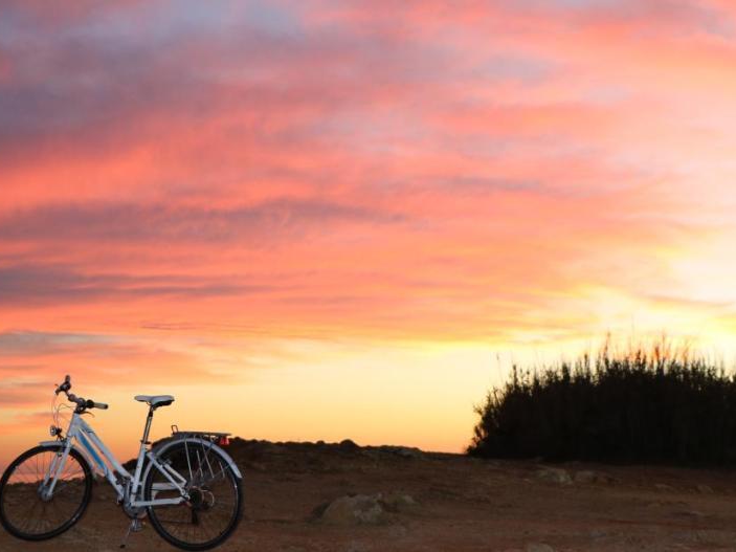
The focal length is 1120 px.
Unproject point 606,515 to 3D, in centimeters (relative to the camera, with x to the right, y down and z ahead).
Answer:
(262, 263, 1233)

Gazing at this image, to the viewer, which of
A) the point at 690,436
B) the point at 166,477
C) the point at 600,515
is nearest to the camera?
the point at 166,477

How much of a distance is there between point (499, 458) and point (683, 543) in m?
11.8

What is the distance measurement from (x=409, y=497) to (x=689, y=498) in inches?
164

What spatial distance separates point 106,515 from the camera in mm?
11274

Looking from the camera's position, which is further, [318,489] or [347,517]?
[318,489]

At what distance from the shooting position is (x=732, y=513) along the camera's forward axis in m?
12.7

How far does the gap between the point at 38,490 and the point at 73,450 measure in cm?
46

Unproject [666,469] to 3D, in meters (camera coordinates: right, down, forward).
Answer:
(4.92, 3.19, 18.51)

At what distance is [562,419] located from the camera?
69.9 feet

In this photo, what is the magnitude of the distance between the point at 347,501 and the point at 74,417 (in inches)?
118

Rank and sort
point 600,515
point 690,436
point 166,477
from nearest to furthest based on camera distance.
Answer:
point 166,477 → point 600,515 → point 690,436

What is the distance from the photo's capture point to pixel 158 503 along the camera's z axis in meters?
9.47

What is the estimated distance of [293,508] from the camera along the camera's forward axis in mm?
12390

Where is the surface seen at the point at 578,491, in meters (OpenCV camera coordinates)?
(2.72, 2.79, 14.52)

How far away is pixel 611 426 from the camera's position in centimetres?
2080

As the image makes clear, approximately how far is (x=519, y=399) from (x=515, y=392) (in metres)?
0.28

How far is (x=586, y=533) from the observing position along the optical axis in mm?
10431

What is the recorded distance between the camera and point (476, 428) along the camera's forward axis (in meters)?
23.1

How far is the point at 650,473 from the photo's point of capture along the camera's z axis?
1749 centimetres

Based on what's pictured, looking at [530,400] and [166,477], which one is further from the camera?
[530,400]

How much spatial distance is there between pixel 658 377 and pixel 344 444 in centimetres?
686

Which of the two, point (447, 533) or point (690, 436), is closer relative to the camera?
point (447, 533)
